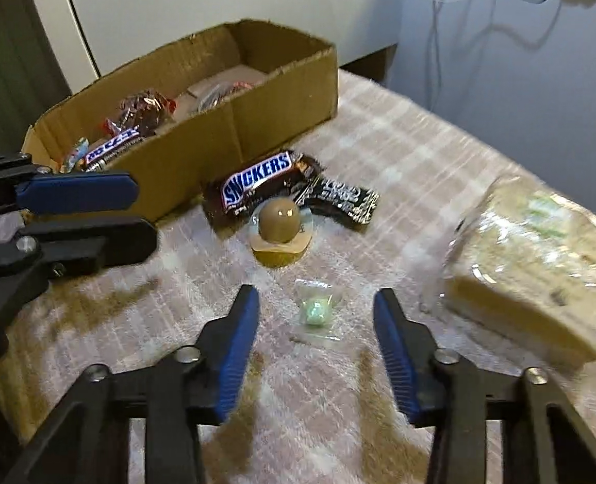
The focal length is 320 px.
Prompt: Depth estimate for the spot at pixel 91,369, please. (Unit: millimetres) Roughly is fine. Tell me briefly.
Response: Around 69 mm.

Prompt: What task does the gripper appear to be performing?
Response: The gripper appears to be reaching to pick up a small item in a clear wrapper from the table.

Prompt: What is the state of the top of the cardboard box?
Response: Open

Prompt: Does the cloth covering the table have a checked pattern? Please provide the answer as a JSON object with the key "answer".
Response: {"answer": "yes"}

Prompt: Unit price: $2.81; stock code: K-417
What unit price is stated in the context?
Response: $2.81

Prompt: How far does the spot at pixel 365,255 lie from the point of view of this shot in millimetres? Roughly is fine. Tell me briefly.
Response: It's roughly 182 mm from the lens.

